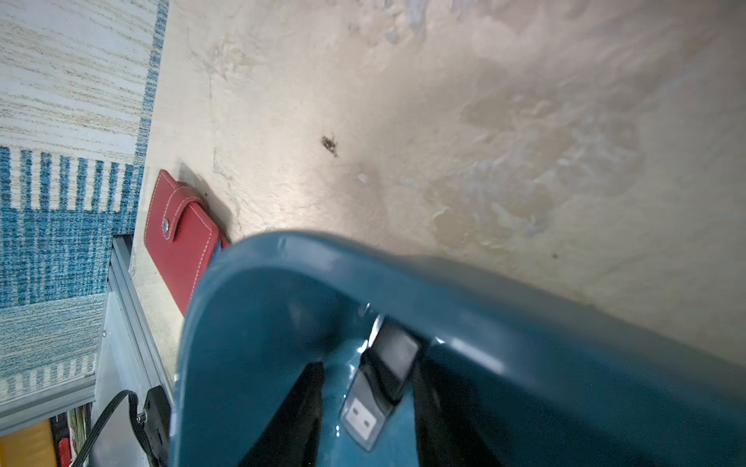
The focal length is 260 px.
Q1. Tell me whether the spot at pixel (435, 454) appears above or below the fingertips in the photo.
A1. below

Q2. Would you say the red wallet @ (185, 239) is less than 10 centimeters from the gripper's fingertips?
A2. nope

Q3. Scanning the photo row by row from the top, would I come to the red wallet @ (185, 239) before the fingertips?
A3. yep

